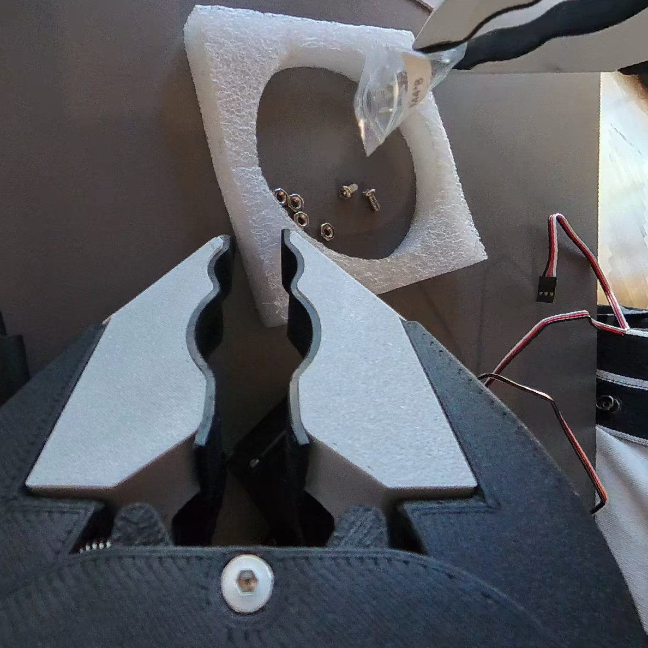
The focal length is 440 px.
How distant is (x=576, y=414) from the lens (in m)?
0.268

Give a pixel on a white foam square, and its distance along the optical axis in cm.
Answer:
(230, 71), 14.5 cm

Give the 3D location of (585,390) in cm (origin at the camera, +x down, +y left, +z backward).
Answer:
(3.5, -14.3, -27.7)

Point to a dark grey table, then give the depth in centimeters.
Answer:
[21,94], 11.3 centimeters

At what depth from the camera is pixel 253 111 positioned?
0.151 meters

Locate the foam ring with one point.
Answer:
[230,117]

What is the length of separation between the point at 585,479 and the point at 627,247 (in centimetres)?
312.5

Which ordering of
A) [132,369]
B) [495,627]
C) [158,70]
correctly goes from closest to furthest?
[495,627]
[132,369]
[158,70]

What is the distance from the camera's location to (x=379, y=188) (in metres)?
0.200

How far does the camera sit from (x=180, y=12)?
0.148 m

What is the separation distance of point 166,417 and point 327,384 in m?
0.029

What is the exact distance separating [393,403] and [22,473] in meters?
0.060

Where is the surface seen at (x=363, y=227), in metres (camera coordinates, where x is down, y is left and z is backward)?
(-0.043, -0.015, -0.191)

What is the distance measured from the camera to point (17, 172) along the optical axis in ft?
0.368

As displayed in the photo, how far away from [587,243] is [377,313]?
0.261 m

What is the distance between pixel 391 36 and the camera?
0.644 feet

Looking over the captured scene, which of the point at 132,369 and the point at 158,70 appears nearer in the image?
the point at 132,369

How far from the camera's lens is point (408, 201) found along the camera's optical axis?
21.0cm

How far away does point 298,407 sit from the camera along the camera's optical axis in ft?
0.256
